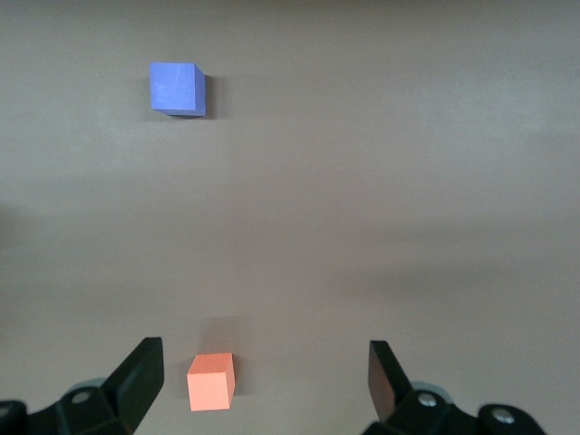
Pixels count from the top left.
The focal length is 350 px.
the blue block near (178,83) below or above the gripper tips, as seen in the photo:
above
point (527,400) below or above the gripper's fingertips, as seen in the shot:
below
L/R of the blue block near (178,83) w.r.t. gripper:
left
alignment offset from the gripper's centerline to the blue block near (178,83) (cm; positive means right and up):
[-13.9, 20.4]
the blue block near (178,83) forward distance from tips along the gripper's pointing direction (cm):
33.0
